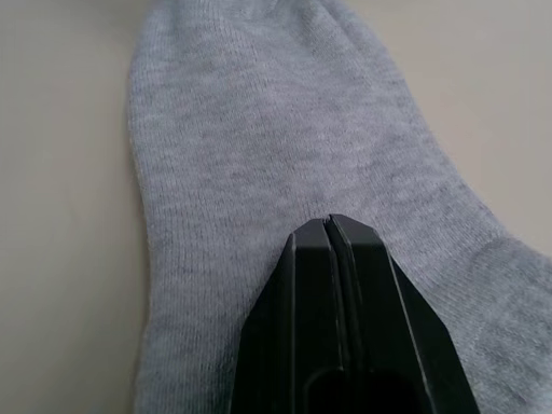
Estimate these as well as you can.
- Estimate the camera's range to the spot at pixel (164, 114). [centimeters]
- 11.9 cm
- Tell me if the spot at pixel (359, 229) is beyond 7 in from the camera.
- No
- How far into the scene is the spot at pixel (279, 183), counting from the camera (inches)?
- 4.1 in
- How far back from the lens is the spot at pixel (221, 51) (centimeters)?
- 12.7 cm
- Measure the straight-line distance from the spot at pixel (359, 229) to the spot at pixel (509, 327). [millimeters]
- 34 mm
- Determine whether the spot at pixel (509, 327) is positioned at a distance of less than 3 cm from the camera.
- No
